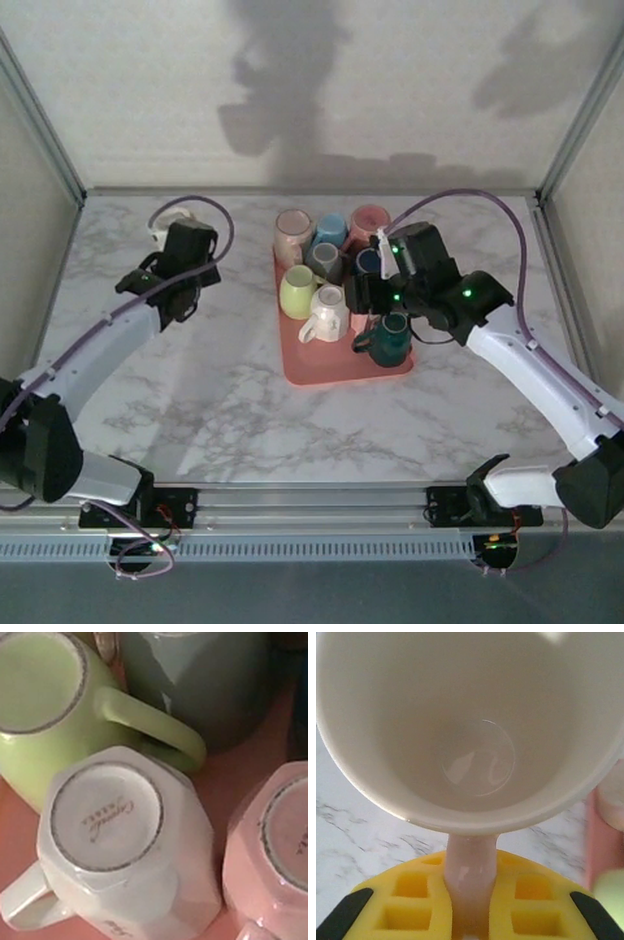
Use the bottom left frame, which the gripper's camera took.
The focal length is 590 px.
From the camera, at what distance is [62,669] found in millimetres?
269

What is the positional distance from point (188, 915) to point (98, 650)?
0.150 metres

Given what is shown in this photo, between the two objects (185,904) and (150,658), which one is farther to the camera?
(150,658)

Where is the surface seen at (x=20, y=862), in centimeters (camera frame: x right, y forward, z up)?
(-8.1, 34.8, -4.6)

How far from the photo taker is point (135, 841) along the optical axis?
22.7cm

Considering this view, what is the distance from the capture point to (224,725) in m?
0.325

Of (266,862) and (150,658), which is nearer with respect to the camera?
(266,862)

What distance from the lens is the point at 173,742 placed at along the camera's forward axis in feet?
0.976

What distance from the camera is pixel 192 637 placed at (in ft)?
0.870

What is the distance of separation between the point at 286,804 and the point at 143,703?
0.094m

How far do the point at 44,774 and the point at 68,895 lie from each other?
0.240 ft

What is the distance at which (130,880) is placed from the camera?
22.4cm

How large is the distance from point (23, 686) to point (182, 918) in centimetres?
12.8

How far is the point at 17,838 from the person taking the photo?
0.353 meters

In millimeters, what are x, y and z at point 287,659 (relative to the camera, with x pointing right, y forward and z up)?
(73, 345, 69)

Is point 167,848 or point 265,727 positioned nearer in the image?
point 167,848

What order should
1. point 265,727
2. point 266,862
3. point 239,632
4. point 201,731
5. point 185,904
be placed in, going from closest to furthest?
point 266,862 < point 185,904 < point 239,632 < point 201,731 < point 265,727

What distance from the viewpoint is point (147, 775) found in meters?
0.236

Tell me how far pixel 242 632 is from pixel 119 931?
0.480ft

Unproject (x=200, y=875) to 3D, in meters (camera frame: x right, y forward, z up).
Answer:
(0.019, 0.249, -0.038)

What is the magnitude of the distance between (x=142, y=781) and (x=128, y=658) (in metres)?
0.084

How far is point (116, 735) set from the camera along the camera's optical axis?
0.286 meters

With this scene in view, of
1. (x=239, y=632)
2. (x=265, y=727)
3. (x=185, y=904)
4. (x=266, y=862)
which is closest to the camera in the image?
(x=266, y=862)
